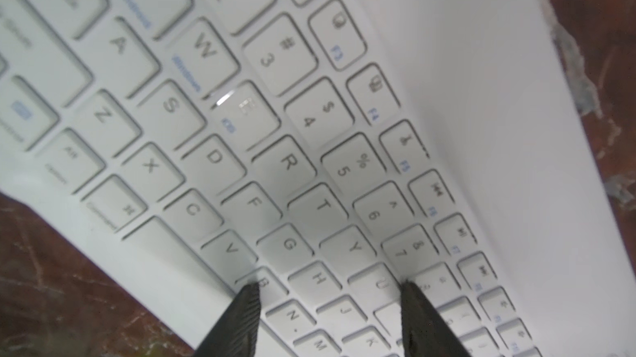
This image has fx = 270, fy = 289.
[request] If the end effector travels 0.7 inches straight along where it's pointed, does it stop short of the white keyboard near (163, 60)? (Y/N)
[reply] N
[request] By how much, and which way, is the white keyboard near (163, 60) off to the side of the gripper (inches)?
[reply] 1.6 inches to the left
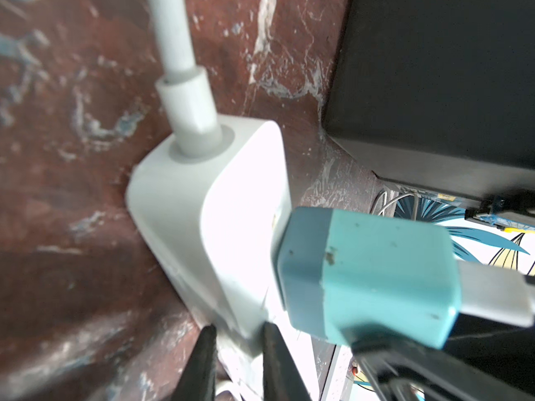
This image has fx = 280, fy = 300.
[request] By how much, and which way, is the teal charger near (367, 270) off to the side of the gripper (inches)?
[reply] 1.4 inches to the right
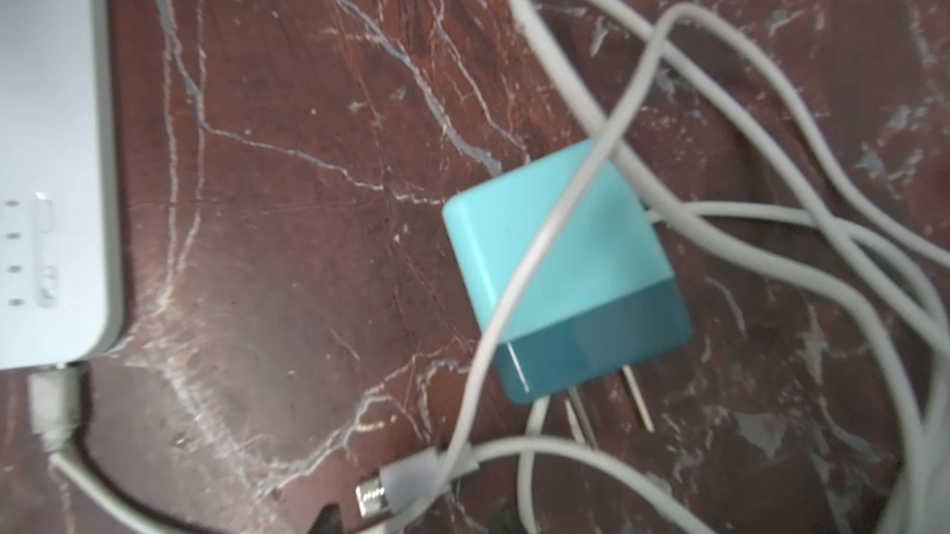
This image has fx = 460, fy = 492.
[request] By how much, and which way, is the teal charger near (602, 313) off to the side of the gripper (inches)?
[reply] 1.5 inches to the right
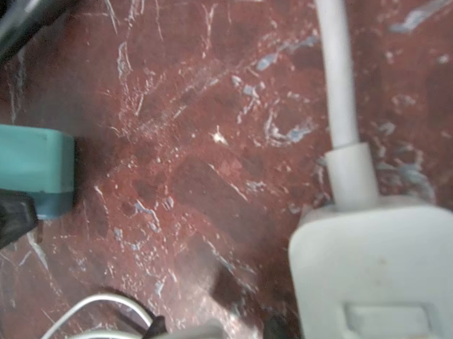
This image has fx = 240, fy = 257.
[request] By how much, and which way, is the teal charger near (26, 158) off to the side of the gripper (inches)?
[reply] 3.9 inches to the left
